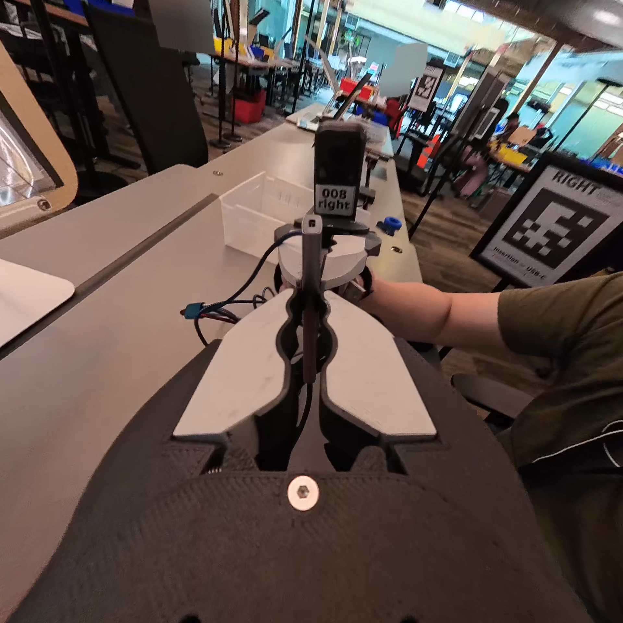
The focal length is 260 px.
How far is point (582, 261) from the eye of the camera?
25.32 inches

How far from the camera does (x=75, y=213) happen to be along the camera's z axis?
19.67 inches

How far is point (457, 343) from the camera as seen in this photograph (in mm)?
446

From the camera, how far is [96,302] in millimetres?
375

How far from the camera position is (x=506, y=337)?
1.289 feet

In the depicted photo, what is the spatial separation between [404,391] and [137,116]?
1.052 meters

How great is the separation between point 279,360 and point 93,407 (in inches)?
12.40

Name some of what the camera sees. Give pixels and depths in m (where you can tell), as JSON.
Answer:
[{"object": "clear plastic bin", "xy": [262, 209]}, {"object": "slim grey hub", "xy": [311, 256], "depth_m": 0.117}, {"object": "grey table", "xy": [135, 337], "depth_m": 0.355}]

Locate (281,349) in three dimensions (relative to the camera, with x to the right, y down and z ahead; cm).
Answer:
(-1.0, 1.3, 9.1)

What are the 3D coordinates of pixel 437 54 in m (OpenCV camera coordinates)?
(2.374, -4.848, 4.922)

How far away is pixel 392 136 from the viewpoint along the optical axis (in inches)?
151.93

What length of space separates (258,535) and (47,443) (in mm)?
335

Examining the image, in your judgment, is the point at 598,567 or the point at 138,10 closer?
the point at 598,567

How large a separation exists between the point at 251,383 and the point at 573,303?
449 millimetres

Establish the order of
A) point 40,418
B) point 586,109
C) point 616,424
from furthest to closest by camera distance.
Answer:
point 586,109, point 616,424, point 40,418

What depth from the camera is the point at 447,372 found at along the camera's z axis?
148.4cm

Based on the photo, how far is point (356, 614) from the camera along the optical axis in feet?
0.122

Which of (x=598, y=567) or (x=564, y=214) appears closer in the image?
(x=598, y=567)
